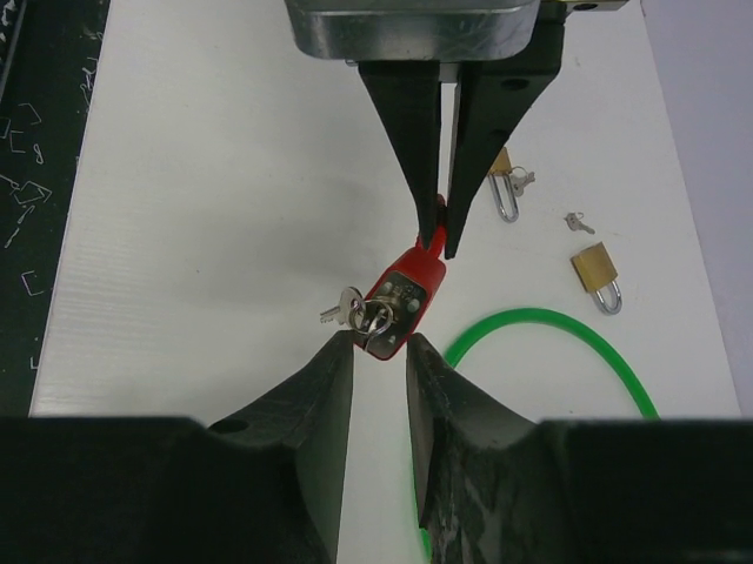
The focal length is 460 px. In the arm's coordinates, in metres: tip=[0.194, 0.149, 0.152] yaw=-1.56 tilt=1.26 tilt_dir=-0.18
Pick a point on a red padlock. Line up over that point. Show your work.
Red padlock: pixel (406, 287)
Where the gripper would land: (378, 344)
Gap right in the image ≈ 0.004 m
Gap up in the image ≈ 0.017 m
Image right, in the arm's axes = (cos(yaw), sin(yaw)) = (cos(-1.56), sin(-1.56)) = (0.011, -1.000)
Image up, in the arm's axes = (-sin(yaw), cos(yaw)) = (1.000, 0.011)
Move = gap right * image right + gap up * image up = 0.004 * (0.011, -1.000) + 0.017 * (1.000, 0.011) = (0.017, -0.004) m
Goal = tip + move = (0.194, 0.149) + (0.017, -0.004) = (0.211, 0.145) m
Length of the move = sqrt(0.017^2 + (-0.004)^2) = 0.017 m
Lined up to begin with (within 0.02 m)? 0.017 < 0.02, so yes
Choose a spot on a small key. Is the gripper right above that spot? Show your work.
Small key: pixel (348, 311)
Where the gripper would land: (378, 344)
Gap right in the image ≈ -0.009 m
Gap up in the image ≈ 0.011 m
Image right, in the arm's axes = (cos(yaw), sin(yaw)) = (cos(-1.56), sin(-1.56)) = (0.011, -1.000)
Image up, in the arm's axes = (-sin(yaw), cos(yaw)) = (1.000, 0.011)
Move = gap right * image right + gap up * image up = -0.009 * (0.011, -1.000) + 0.011 * (1.000, 0.011) = (0.011, 0.009) m
Goal = tip + move = (0.194, 0.149) + (0.011, 0.009) = (0.205, 0.158) m
Length of the move = sqrt(0.011^2 + 0.009^2) = 0.014 m
Lined up (within 0.02 m)? 0.014 < 0.02, so yes
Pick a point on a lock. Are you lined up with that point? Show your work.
Lock: pixel (597, 273)
Where the gripper would land: (378, 344)
Gap right in the image ≈ 0.322 m
Gap up in the image ≈ 0.132 m
Image right, in the arm's axes = (cos(yaw), sin(yaw)) = (cos(-1.56), sin(-1.56)) = (0.011, -1.000)
Image up, in the arm's axes = (-sin(yaw), cos(yaw)) = (1.000, 0.011)
Move = gap right * image right + gap up * image up = 0.322 * (0.011, -1.000) + 0.132 * (1.000, 0.011) = (0.136, -0.321) m
Goal = tip + move = (0.194, 0.149) + (0.136, -0.321) = (0.330, -0.172) m
Length of the move = sqrt(0.136^2 + (-0.321)^2) = 0.349 m
Lined up (within 0.02 m)? 0.349 >= 0.02, so no
